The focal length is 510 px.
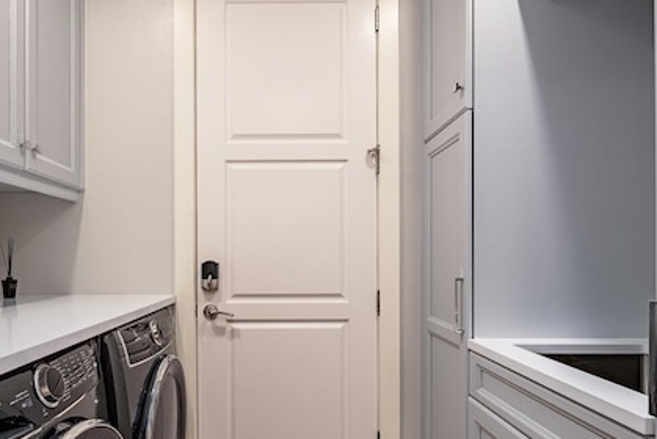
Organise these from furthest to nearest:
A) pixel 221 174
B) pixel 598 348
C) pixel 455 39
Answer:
pixel 221 174 > pixel 455 39 > pixel 598 348

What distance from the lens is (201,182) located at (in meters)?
2.14

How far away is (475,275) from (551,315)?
251 mm

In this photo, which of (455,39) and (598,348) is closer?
(598,348)

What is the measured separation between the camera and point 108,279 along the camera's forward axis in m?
2.11

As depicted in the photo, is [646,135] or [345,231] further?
[345,231]

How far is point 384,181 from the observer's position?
219cm

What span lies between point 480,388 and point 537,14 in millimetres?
1138

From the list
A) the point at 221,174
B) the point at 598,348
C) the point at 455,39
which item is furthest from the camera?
the point at 221,174

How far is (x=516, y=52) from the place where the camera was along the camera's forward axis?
5.44 feet

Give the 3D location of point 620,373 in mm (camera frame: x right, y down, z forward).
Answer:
(805, 433, 1474)

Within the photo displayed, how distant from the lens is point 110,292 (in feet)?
6.90

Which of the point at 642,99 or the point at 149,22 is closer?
the point at 642,99

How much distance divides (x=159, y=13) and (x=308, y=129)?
2.67 feet

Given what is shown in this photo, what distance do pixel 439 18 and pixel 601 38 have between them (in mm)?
576

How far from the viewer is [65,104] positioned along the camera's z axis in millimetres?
1959

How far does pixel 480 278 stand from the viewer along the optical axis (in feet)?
5.25

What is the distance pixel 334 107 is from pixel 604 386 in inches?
58.5

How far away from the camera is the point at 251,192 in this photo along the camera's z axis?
2.14 m

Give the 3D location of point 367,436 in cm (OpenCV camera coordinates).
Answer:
(16, 91, 210)

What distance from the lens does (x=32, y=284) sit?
2.07 metres

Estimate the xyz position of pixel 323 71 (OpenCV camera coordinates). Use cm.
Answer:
(-3, -61, 221)

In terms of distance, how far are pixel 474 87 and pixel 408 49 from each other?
70cm
